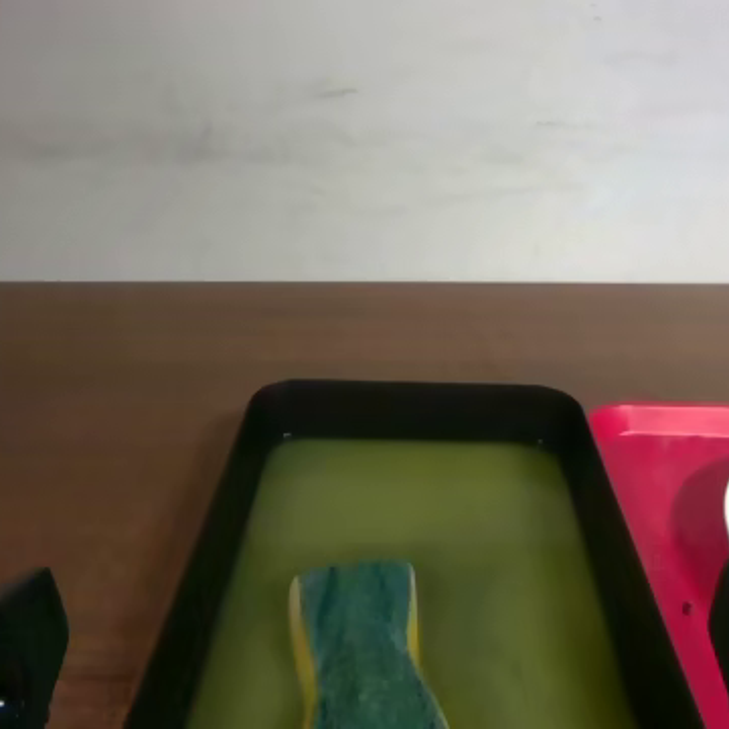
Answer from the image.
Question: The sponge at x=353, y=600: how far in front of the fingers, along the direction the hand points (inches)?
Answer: Roughly 5 inches.

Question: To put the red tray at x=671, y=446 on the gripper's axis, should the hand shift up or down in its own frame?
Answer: Shift down.

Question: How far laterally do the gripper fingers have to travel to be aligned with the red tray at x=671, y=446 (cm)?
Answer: That's 17 centimetres right.

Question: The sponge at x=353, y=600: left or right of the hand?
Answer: Going by the photo, left.

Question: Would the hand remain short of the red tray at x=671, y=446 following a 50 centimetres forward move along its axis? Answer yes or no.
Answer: No.

